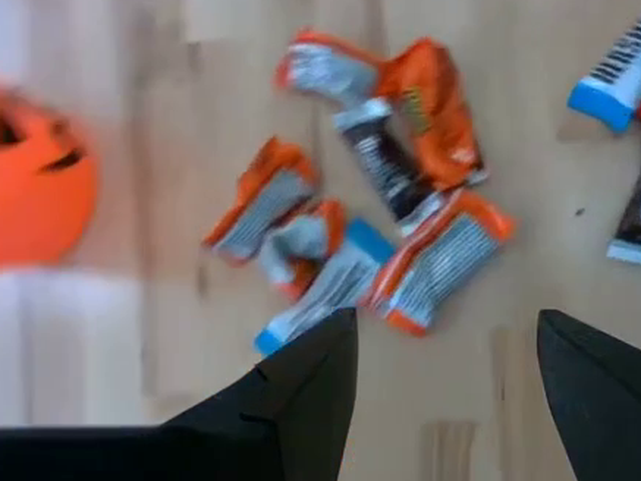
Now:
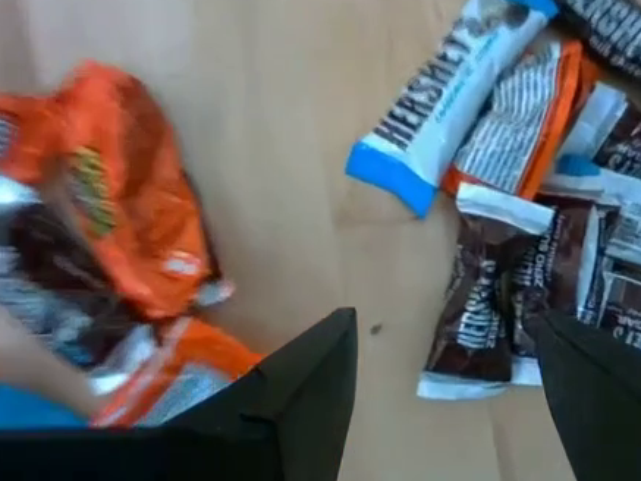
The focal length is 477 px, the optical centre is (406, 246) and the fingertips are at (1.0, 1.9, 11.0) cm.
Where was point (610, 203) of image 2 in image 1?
out of view
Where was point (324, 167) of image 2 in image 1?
[549, 103]
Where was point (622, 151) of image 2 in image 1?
out of view
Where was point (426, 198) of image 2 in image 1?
[624, 121]
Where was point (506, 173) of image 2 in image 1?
out of view
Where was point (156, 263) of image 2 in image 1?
[447, 153]
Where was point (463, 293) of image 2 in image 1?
out of view
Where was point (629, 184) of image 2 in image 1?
out of view
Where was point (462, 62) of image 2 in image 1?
out of view
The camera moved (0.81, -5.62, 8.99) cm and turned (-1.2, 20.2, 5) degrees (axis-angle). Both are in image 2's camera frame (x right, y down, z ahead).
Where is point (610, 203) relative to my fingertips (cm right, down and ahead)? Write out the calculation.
Match in image 1: out of view, so can't triangulate
Estimated depth ≈ 16.2 cm
Right of the camera = (x - centre x) * depth / focal length = (610 - 406) * 16.2 / 477 = 6.9 cm
Down from the camera = (y - centre y) * depth / focal length = (203 - 246) * 16.2 / 477 = -1.5 cm
From the fingertips = (right, down, depth) - fingertips = (6.9, -1.5, 16.2) - (1.0, 1.9, 11.0) = (5.9, -3.4, 5.2) cm
Is that point where the fingertips would close? no
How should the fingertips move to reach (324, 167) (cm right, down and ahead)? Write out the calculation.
Match in image 1: (549, 103)
Lens distortion: small
Without the rotation = (549, 103) rotated by (1.2, -20.2, -5) degrees = (364, 93)
Parallax in y = 93 - 167 = -74 px
Pixels from centre = 93 - 246 = -153 px
Depth = (focal length * move down - pixels from centre * move ahead) / parallax = (477 * (-5.62) - (-153) * 8.99) / (-74) = (-2680.74 - (-1375.47)) / (-74) = -1305.27 / (-74) = 17.6 cm
Right of the camera = (x - centre x) * depth / focal length = (324 - 406) * 17.6 / 477 = -3.0 cm
Down from the camera = (y - centre y) * depth / focal length = (167 - 246) * 17.6 / 477 = -2.9 cm
From the fingertips = (right, down, depth) - fingertips = (-3.0, -2.9, 17.6) - (1.0, 1.9, 11.0) = (-4.0, -4.8, 6.6) cm
Is that point where the fingertips would close? no
